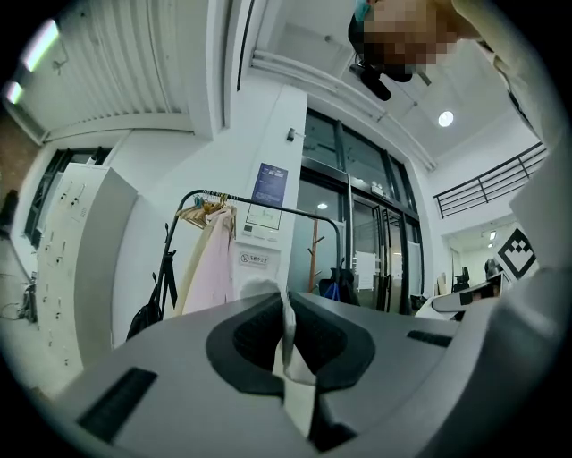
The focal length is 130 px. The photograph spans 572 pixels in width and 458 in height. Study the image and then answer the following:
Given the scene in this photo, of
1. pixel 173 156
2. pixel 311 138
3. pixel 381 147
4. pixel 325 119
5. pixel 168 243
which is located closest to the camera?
pixel 168 243

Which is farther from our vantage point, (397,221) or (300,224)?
(397,221)

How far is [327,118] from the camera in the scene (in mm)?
2618

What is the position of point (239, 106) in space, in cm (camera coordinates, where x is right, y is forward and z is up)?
(-62.4, 150.6, 171.2)

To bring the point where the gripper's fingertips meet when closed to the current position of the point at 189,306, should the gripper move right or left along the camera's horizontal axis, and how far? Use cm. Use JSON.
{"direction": "left", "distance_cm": 32.3}

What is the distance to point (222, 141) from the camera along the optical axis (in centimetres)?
128.5

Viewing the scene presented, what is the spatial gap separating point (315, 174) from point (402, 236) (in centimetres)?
228.7

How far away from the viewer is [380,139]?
279.4 cm

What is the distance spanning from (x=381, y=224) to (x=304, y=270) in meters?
1.646

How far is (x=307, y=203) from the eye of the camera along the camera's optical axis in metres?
1.859

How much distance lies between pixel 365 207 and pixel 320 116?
2.332 metres

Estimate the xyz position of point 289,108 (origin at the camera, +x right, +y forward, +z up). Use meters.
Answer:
(0.084, 1.765, 1.874)

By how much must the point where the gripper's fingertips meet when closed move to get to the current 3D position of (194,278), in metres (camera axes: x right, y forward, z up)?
(-0.315, 0.289, -0.127)

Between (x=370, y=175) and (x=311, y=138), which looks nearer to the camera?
(x=311, y=138)

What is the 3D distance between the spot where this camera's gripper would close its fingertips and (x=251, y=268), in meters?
1.062

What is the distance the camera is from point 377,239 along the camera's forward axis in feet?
6.789

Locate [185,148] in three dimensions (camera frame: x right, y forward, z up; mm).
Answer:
(-1051, 1146, 826)

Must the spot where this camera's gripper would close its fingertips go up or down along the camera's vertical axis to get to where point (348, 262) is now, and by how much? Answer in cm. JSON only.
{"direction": "down", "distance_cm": 43.6}

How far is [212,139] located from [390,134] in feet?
14.191

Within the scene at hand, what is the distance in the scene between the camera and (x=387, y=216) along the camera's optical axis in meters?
2.153

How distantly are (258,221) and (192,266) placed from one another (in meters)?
0.773

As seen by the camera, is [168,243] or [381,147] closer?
[168,243]

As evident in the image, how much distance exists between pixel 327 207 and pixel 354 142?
7.318 feet

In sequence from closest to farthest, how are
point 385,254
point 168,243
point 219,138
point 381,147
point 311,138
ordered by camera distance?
point 168,243, point 219,138, point 385,254, point 311,138, point 381,147

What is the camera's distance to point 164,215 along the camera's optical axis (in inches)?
37.56

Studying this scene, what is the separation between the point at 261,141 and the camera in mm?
1417

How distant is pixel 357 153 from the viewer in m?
2.720
